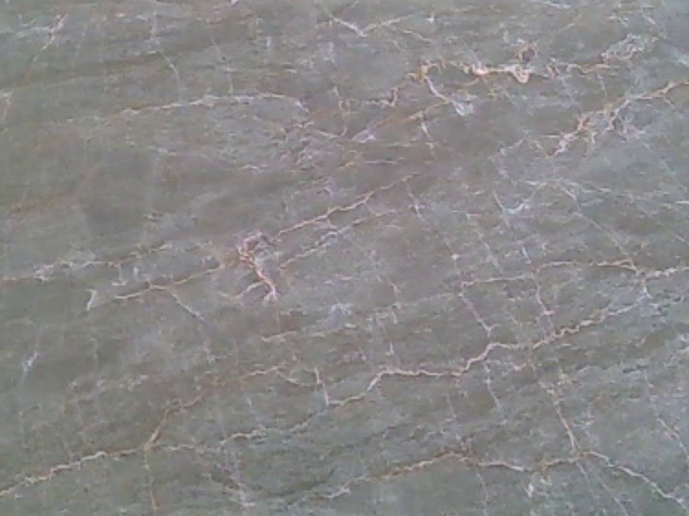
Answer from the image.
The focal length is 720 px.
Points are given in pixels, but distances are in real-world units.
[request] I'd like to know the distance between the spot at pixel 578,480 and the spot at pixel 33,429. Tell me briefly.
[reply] roughly 5.1 in
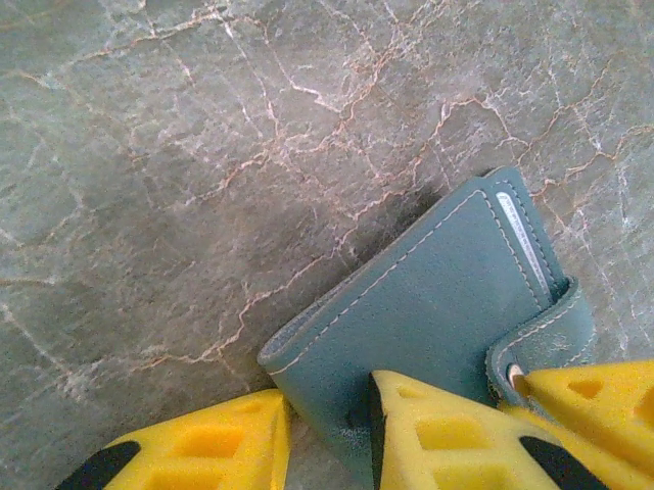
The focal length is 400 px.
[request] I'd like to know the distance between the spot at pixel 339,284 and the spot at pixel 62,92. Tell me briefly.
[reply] roughly 2.7 in
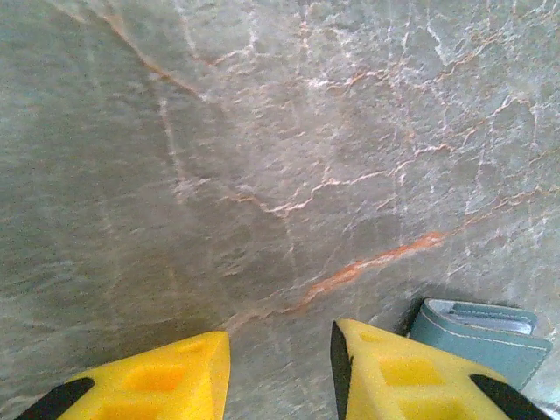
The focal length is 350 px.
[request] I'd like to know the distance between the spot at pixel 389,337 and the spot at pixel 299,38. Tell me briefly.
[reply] roughly 2.8 in
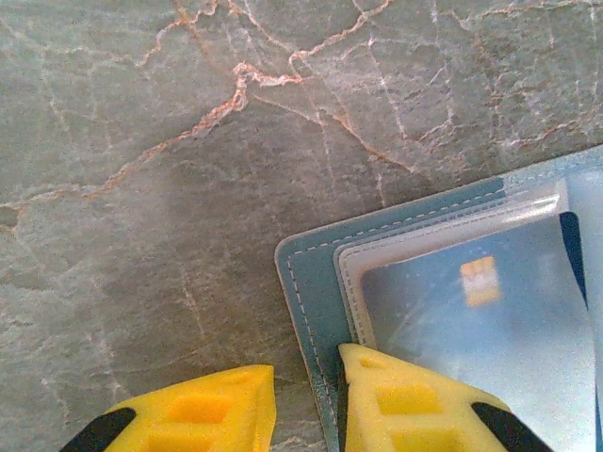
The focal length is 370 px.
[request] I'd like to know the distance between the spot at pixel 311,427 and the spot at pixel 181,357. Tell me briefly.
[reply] roughly 1.6 in
